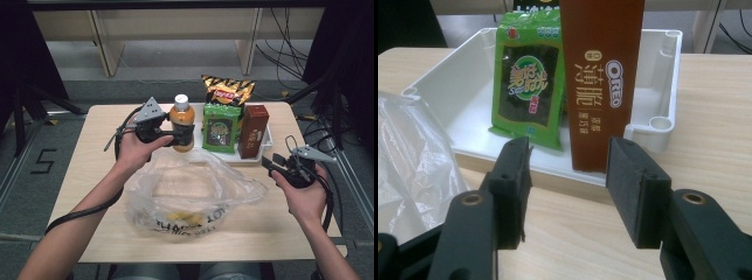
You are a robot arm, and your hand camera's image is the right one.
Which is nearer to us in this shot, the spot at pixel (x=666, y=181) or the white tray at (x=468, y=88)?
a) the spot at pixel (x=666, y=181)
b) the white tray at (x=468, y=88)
a
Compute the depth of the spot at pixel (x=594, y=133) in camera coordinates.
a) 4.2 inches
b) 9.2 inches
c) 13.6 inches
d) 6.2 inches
b
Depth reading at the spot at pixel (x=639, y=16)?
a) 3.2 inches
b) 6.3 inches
b
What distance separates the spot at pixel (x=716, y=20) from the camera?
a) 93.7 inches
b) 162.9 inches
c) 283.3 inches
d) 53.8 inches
d
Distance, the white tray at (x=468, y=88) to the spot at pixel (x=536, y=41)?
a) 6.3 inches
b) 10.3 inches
a
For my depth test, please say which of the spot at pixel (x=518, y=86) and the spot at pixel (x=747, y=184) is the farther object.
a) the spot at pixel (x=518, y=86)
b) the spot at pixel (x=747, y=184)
a
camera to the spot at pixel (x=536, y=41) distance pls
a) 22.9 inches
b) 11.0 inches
b
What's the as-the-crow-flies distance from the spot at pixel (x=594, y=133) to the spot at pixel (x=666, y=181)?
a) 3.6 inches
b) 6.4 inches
b
